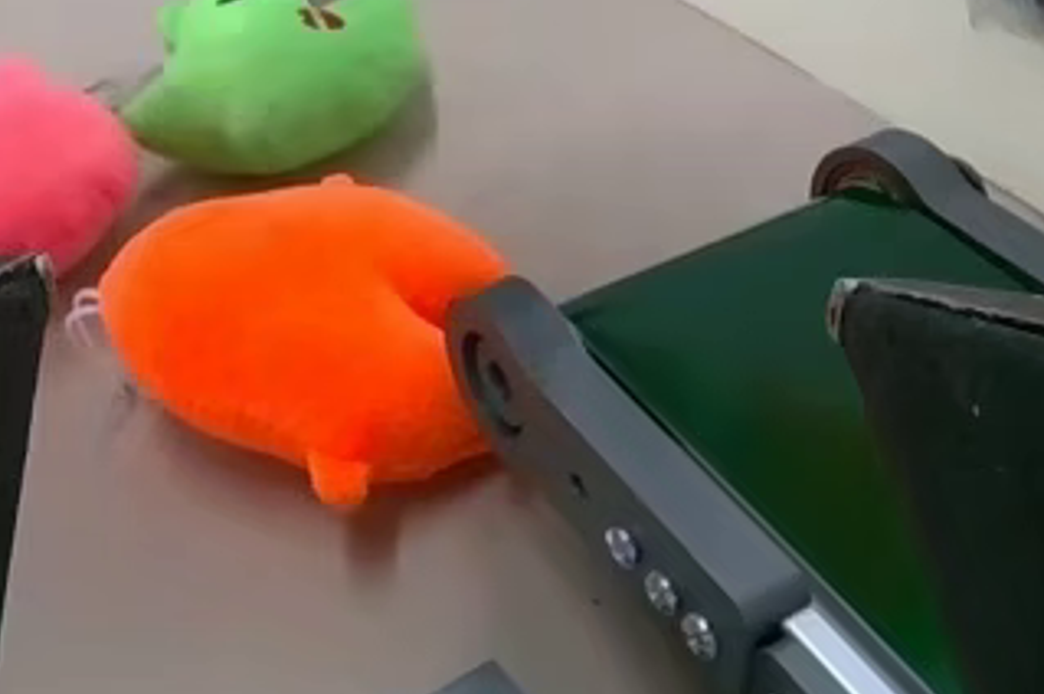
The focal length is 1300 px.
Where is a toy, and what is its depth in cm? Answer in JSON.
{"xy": [283, 315], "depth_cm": 30.4}
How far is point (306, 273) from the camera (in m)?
0.310
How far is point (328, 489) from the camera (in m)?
0.287
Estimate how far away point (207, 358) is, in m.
0.303
